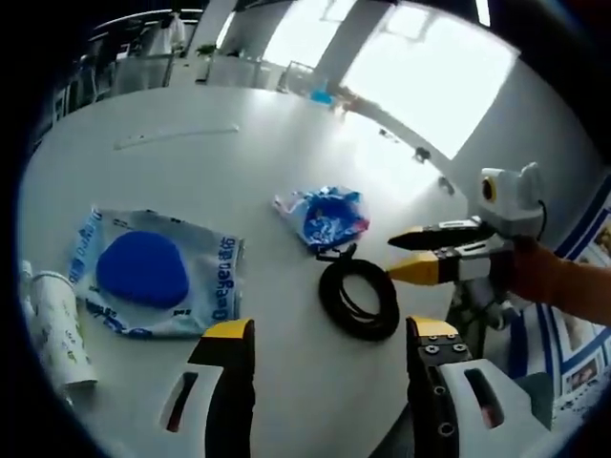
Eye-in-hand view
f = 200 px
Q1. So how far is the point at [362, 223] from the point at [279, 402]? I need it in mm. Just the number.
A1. 275

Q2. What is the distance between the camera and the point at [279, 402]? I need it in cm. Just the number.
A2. 12.4

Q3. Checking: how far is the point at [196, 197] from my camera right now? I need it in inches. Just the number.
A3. 8.9

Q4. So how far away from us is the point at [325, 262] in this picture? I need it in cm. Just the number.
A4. 25.2

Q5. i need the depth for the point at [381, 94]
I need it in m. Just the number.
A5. 1.933

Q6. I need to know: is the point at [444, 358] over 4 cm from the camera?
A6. Yes.

